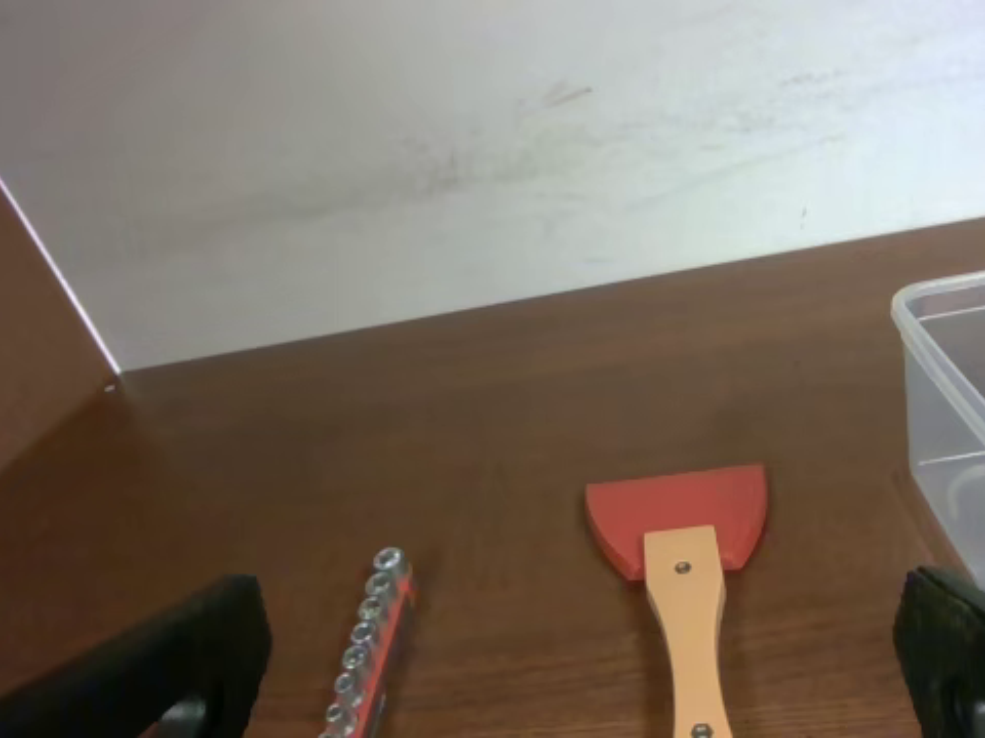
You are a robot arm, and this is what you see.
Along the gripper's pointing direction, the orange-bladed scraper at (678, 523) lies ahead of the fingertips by 7.6 inches.
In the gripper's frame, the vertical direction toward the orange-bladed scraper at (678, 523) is down.
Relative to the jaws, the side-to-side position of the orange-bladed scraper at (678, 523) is 1.8 inches right.
